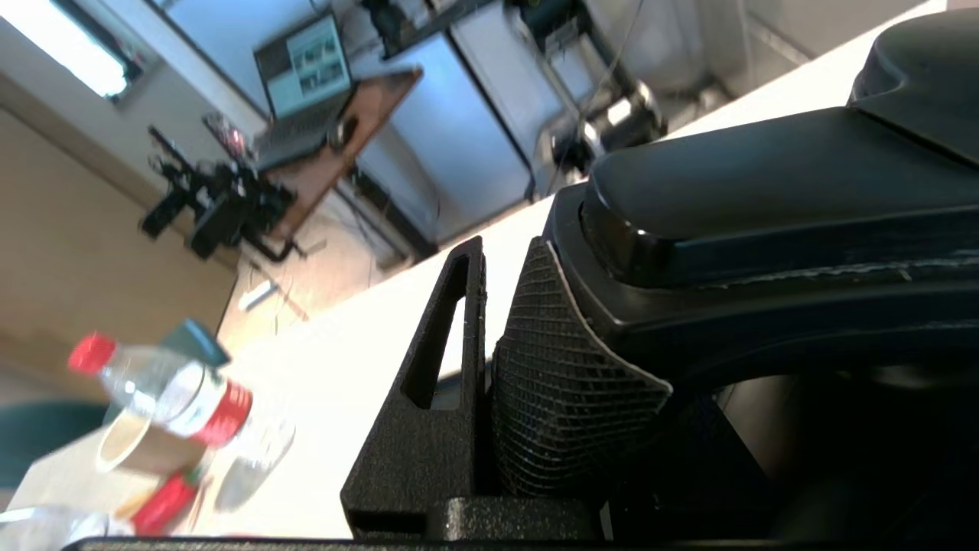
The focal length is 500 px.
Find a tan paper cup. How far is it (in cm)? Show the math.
Pixel: (141, 448)
Opposite edges: (103, 437), (181, 470)
Apparent size = √((181 - 103)² + (470 - 437)²) = 85 px
Actual size ≈ 9.4 cm
Depth = focal length · actual size / apparent size = 500 · 9.4 / 85 = 55.3 cm
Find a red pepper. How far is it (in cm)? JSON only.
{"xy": [171, 498], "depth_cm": 53.2}
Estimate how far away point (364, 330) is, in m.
0.587
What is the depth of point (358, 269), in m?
2.300
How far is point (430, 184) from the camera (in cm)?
190.9
